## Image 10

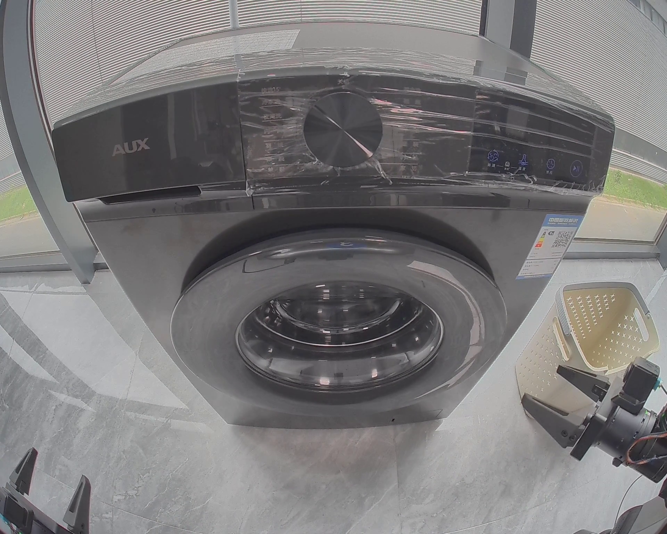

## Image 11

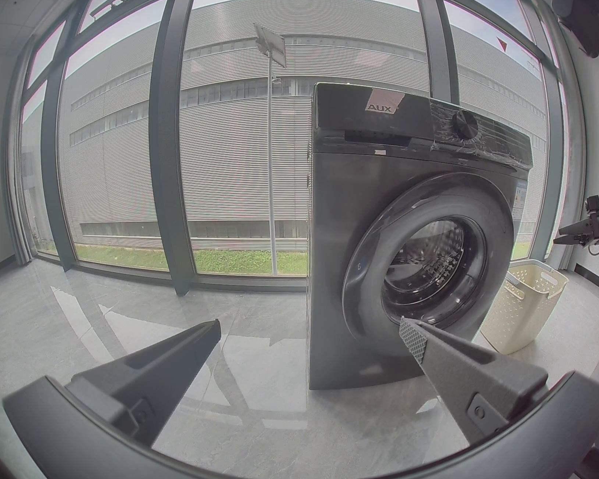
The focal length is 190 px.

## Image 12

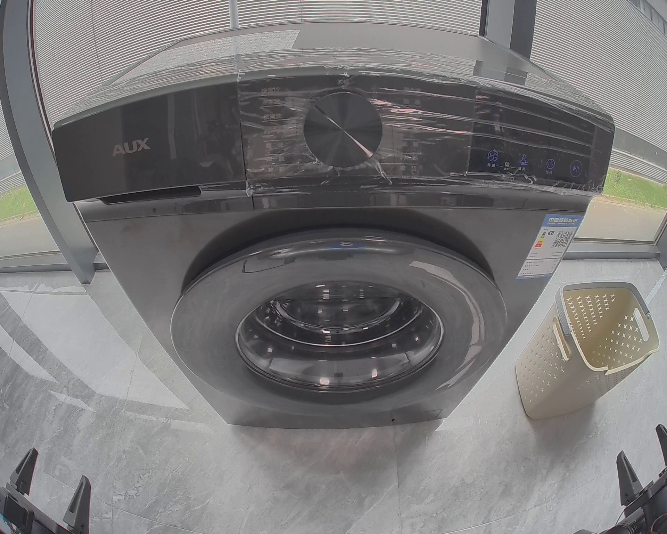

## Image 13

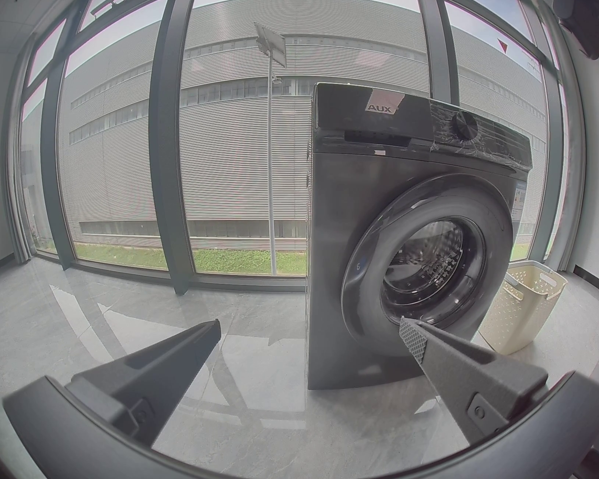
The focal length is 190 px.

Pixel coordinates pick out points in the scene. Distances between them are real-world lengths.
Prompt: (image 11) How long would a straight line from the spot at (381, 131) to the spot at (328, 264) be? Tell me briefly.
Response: Best guess: 25.6 cm.

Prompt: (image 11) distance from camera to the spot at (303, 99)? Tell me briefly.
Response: Maybe 79.5 cm.

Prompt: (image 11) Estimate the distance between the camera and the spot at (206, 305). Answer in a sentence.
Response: The spot at (206, 305) sits about 96.8 cm away.

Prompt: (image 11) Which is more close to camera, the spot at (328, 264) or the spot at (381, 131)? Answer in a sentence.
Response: The spot at (381, 131) is the nearer one.

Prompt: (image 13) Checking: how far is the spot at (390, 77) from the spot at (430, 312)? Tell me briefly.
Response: Estimated: 109.2 cm.

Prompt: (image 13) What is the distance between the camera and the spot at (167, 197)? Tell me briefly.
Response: Estimated at 86.3 cm.

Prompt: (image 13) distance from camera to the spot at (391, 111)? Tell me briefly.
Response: Depth: 25.9 cm.

